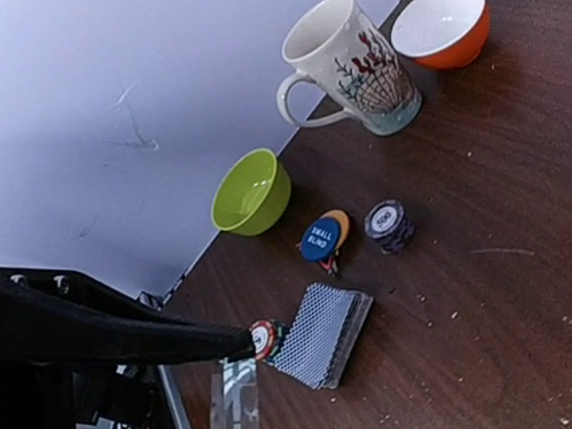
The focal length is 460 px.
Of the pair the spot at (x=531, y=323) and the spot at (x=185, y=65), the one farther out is the spot at (x=185, y=65).
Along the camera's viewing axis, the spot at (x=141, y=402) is 521mm out.
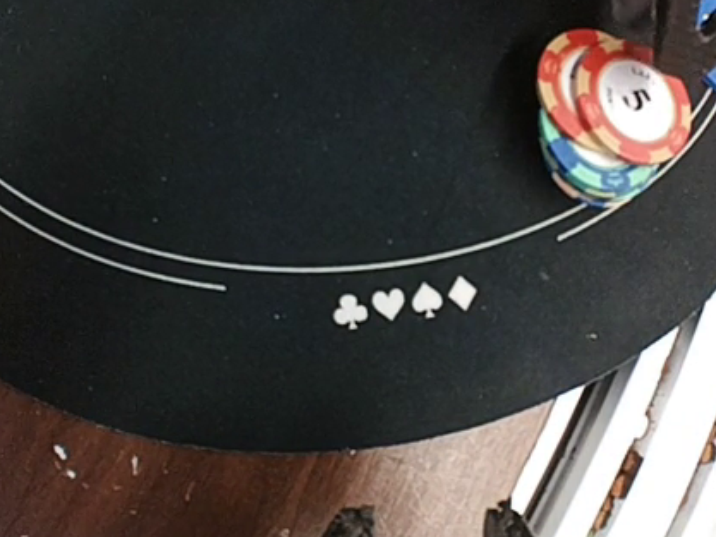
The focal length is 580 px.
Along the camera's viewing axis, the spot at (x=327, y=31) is 171mm out.
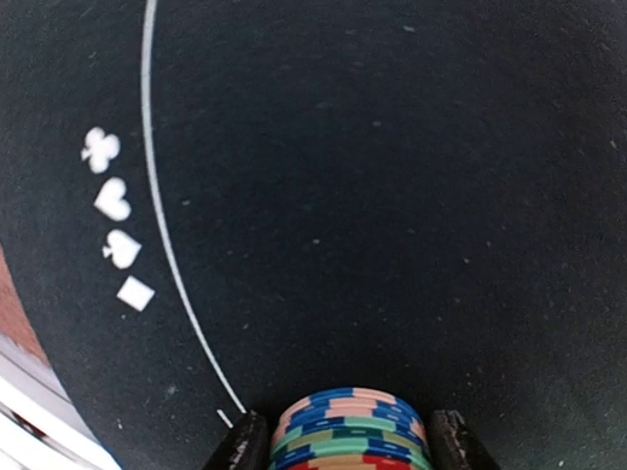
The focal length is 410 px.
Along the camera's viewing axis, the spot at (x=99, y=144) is 78mm out.
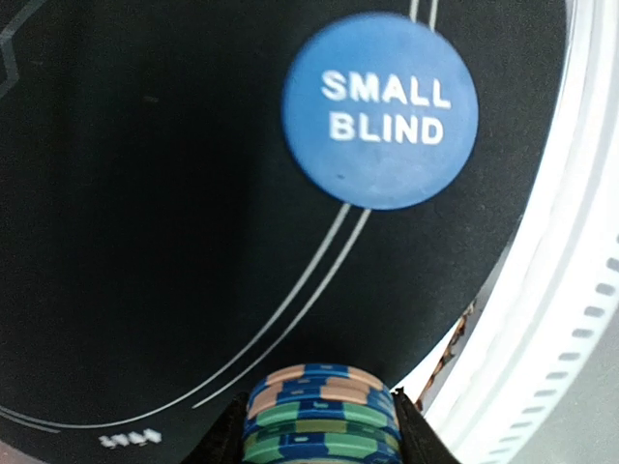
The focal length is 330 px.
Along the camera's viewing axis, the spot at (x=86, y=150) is 73mm out.
